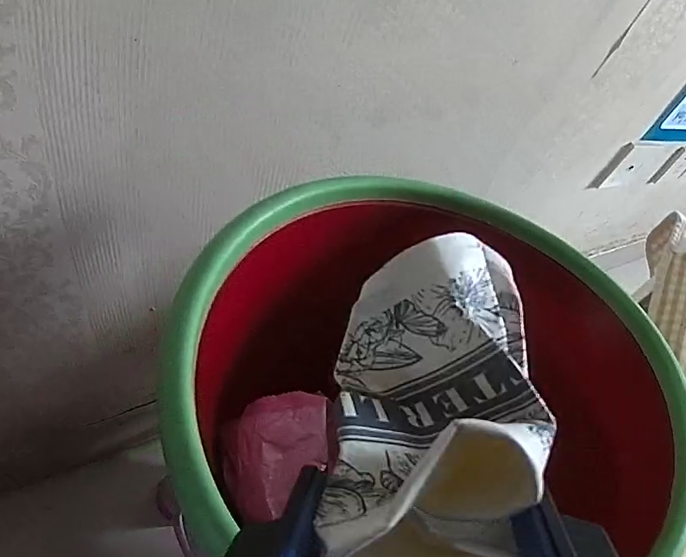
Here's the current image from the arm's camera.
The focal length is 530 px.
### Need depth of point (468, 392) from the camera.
11.4 cm

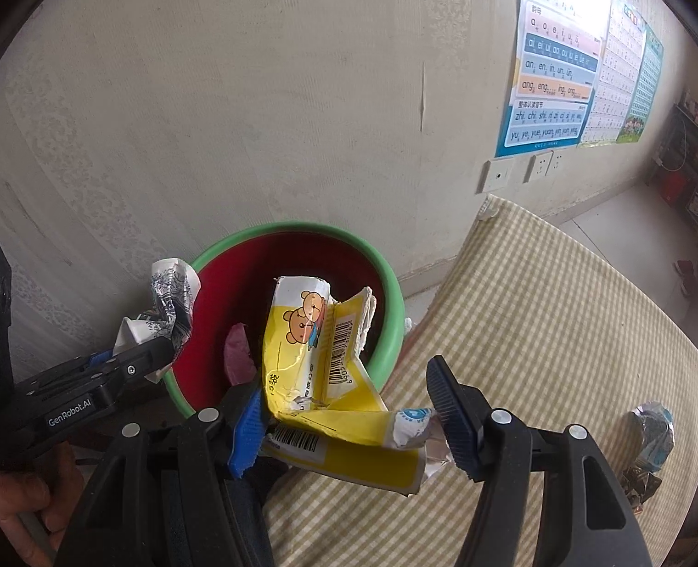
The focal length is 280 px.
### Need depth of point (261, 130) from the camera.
30.0 cm

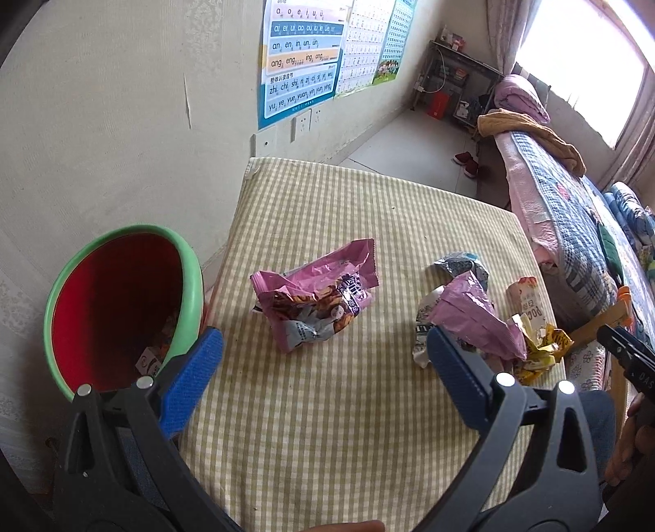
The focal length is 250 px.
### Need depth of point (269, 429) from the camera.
18.5 cm

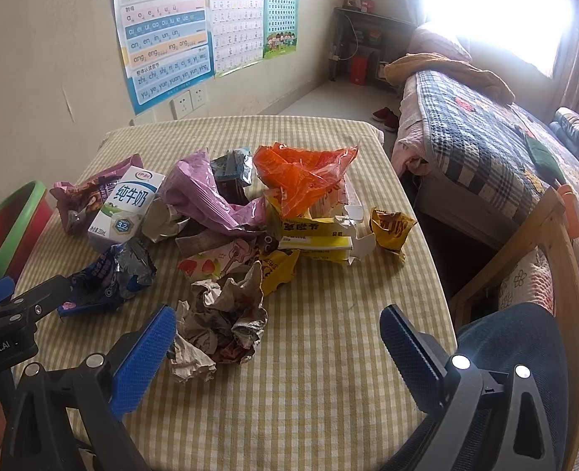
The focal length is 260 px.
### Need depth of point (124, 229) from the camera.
21.9 cm

